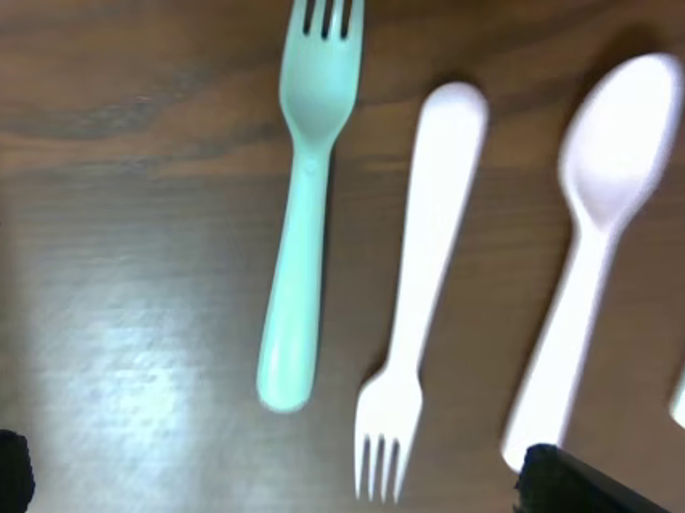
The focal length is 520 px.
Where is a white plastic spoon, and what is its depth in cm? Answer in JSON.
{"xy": [616, 147], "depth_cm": 17.1}
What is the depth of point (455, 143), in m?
0.174
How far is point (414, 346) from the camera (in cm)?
20.3
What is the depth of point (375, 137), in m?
0.180
